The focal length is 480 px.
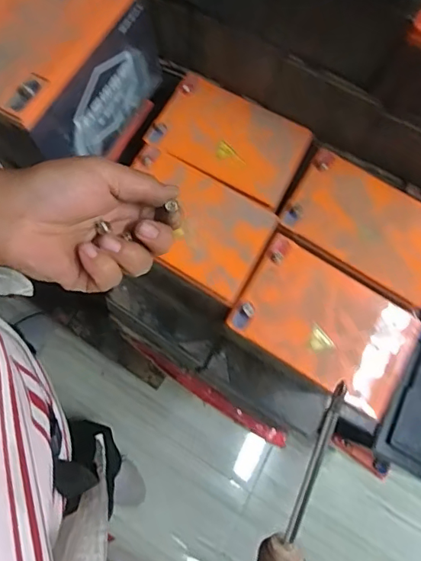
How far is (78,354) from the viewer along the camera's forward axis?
135.3 centimetres

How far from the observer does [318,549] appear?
4.607ft

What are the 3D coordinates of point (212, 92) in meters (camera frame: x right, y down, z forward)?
(0.002, -0.207, 0.498)

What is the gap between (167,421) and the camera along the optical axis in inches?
56.25

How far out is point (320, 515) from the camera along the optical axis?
56.30 inches

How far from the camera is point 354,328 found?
18.49 inches

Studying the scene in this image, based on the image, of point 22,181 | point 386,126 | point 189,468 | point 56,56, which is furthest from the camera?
point 189,468

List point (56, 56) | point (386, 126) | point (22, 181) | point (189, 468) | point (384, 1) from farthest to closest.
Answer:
point (189, 468) > point (386, 126) > point (56, 56) > point (384, 1) > point (22, 181)

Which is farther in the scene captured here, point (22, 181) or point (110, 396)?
point (110, 396)

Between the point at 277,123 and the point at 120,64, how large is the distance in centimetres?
17.5

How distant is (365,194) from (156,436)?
1.077m

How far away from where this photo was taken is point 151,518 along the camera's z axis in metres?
1.283

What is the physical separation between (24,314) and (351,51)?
118.9 centimetres

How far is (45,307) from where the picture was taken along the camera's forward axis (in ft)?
3.983

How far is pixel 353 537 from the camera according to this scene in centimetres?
141.1

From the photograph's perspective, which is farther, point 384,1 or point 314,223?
point 314,223

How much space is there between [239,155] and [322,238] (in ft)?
0.379

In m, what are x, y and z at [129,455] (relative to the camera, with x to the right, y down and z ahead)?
(-0.217, 0.427, 1.371)

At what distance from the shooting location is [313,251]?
1.571 feet

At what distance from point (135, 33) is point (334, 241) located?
11.08 inches

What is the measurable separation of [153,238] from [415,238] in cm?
29.4

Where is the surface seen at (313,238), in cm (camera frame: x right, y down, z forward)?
(9.9, -4.6, 48.3)
